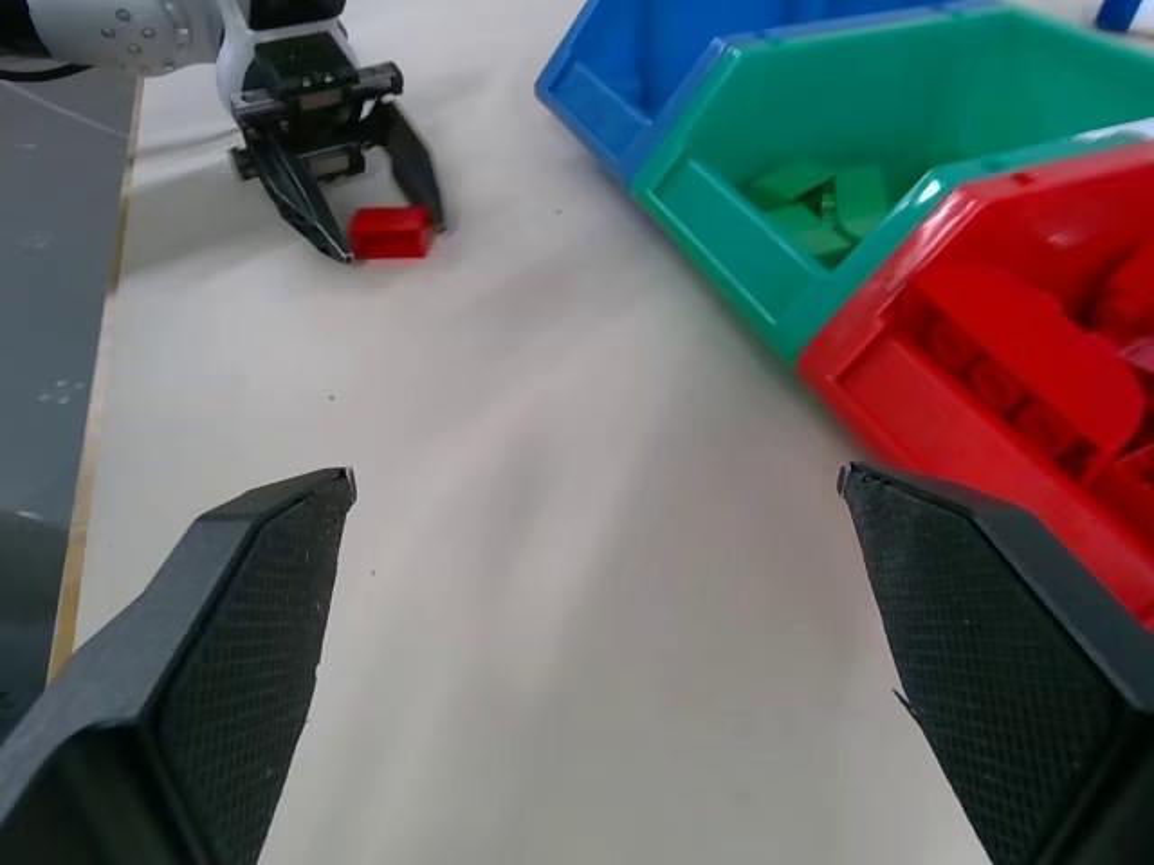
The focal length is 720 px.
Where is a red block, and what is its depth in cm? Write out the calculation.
Location: (383, 233)
Endpoints: (348, 232), (431, 232)
Apparent size = 431 - 348 = 83 px
Actual size: about 3.4 cm
Distance = focal length * actual size / apparent size = 720 * 3.4 / 83 = 29.5 cm
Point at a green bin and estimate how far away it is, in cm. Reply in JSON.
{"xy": [956, 98], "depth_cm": 31.1}
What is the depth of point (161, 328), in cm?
30.0
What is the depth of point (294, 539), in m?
0.080
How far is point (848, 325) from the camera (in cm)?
20.5
